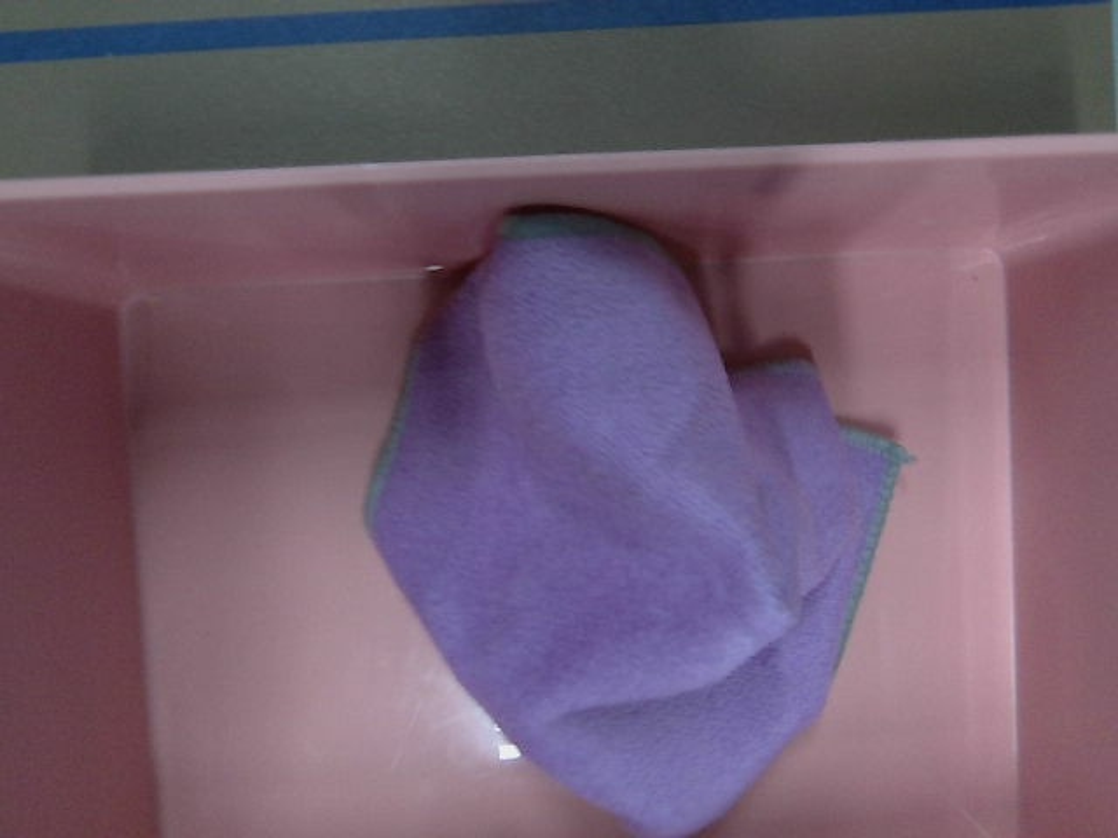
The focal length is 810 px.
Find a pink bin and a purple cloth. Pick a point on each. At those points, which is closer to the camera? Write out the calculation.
Pink bin: pixel (219, 667), depth ≈ 27.2 cm
Purple cloth: pixel (626, 531), depth ≈ 21.7 cm
Comparison: 21.7 < 27.2
Closer: purple cloth
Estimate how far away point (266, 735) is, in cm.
27.4
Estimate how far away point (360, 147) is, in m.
0.27
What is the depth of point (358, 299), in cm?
27.0
